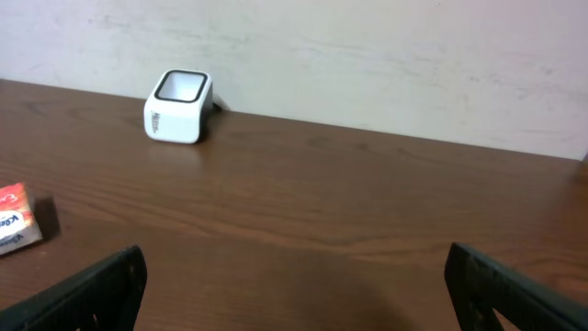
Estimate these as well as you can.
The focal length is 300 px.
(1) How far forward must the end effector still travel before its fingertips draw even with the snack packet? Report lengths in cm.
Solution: 14.5
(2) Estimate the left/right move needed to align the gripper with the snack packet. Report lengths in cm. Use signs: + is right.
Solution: -24.5
